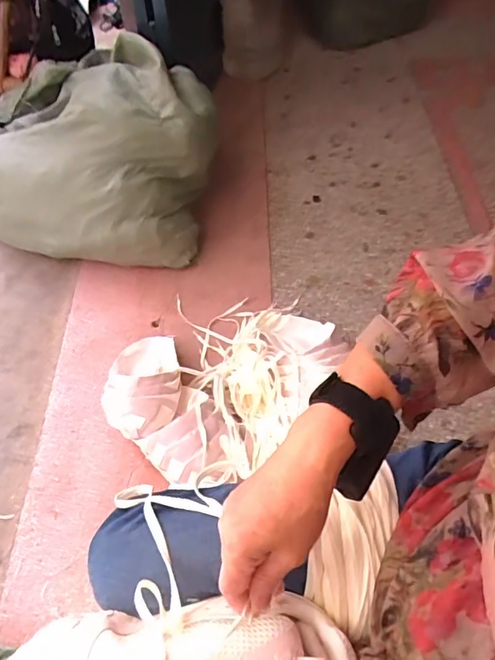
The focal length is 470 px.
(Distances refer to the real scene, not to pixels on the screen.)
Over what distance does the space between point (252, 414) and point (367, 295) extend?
1.544 ft

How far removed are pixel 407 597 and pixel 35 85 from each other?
1.32 meters

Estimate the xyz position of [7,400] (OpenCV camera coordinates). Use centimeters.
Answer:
(-55.7, 16.5, 105.2)

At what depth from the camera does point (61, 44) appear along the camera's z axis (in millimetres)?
1325

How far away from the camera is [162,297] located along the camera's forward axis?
1.19 m

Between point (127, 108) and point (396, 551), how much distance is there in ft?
3.26

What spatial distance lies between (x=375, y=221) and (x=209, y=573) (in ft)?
3.88

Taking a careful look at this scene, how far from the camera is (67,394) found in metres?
1.03

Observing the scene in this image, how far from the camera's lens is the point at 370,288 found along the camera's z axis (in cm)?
120.8

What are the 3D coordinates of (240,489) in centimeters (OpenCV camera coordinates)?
(-0.5, 11.5, 33.0)

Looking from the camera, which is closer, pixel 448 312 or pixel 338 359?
pixel 448 312

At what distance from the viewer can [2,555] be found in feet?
2.79

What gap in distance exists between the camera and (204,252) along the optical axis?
4.116ft

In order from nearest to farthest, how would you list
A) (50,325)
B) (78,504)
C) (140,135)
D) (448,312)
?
(448,312)
(78,504)
(140,135)
(50,325)

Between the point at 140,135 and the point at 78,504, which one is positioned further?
the point at 140,135

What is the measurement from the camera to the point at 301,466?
304 millimetres

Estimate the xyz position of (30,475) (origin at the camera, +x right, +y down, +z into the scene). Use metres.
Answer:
(-0.448, 0.300, 0.931)

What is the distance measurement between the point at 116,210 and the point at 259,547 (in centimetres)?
92.2

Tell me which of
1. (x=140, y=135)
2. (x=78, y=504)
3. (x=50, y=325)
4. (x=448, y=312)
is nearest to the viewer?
(x=448, y=312)

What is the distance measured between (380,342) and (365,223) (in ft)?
3.65

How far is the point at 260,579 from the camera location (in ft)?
1.04

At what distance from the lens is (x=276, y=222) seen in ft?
4.46

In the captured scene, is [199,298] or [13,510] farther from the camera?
[199,298]
